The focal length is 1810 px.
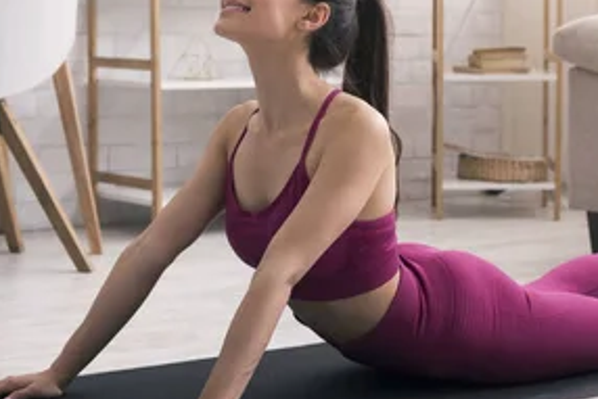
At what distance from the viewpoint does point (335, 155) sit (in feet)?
8.68

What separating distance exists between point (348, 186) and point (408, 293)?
26cm

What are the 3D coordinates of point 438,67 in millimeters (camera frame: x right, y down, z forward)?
(428, -405, 5569)

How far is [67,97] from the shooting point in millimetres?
4570

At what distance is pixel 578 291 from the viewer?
3.23 m

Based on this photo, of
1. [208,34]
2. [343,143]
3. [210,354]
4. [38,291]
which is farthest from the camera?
[208,34]

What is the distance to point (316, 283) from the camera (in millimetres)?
2750

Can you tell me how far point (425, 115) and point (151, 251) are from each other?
3346 mm

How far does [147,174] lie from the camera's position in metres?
5.43

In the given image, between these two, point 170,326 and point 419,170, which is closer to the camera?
point 170,326

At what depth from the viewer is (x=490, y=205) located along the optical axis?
19.2 feet

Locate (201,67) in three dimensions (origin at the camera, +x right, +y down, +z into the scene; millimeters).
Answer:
(-287, -388, 5333)

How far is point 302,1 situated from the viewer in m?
2.69

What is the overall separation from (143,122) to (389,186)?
2.76 m

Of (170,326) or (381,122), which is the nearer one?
(381,122)

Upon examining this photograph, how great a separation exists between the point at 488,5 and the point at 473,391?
3.41 metres

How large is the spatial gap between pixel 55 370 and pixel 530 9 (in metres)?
3.62

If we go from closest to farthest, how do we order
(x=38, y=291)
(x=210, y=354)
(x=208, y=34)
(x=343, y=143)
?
(x=343, y=143) → (x=210, y=354) → (x=38, y=291) → (x=208, y=34)

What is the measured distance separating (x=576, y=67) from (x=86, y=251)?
136cm

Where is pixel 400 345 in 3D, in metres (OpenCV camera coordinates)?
(0.16, 0.23, 2.86)

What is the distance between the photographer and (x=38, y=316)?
3.75 metres

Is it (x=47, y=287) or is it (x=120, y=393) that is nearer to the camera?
(x=120, y=393)

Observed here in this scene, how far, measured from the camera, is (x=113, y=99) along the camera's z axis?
5367mm
